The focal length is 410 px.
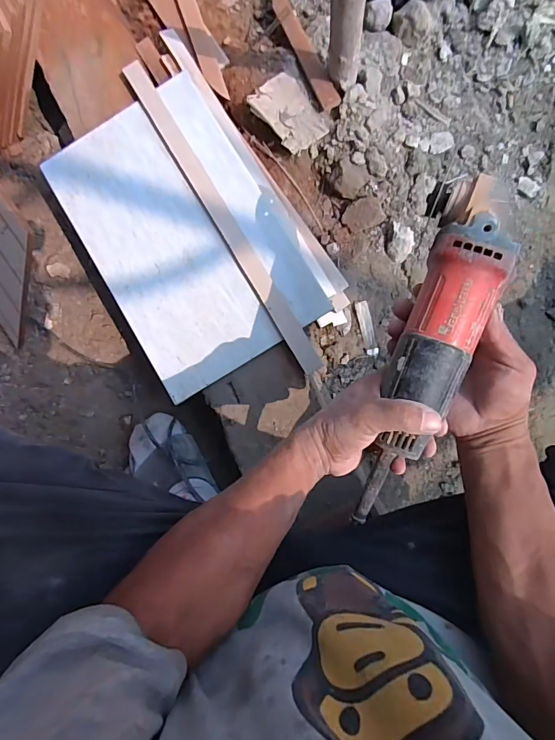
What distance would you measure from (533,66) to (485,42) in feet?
0.289

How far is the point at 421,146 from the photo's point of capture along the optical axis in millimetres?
630

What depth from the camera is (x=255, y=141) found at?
64.1 cm

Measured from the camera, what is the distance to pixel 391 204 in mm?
627

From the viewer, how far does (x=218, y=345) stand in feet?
1.788

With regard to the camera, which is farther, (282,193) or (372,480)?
(282,193)

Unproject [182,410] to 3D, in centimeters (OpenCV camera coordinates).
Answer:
(-15.0, 6.2, 64.2)

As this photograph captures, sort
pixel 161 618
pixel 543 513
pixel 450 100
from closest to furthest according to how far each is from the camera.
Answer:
pixel 161 618, pixel 543 513, pixel 450 100

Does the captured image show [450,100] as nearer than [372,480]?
No

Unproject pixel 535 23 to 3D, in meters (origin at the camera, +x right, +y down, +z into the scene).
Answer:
(0.416, -0.559, 0.641)

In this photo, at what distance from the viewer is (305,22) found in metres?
0.655

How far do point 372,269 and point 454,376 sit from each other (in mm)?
340

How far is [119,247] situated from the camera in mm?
557

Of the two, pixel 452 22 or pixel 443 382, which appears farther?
pixel 452 22

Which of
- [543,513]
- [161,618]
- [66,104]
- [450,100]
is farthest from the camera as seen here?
[450,100]

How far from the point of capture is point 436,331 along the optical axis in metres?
0.330

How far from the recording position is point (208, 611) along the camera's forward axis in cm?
28.6

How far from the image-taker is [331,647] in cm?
25.0

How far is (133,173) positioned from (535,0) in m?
0.705

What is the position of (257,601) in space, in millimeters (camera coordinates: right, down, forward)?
(-16, 181, 322)

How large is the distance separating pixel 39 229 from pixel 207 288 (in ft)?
1.183

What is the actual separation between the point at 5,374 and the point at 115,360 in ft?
0.616

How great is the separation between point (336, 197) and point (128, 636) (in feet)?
2.020
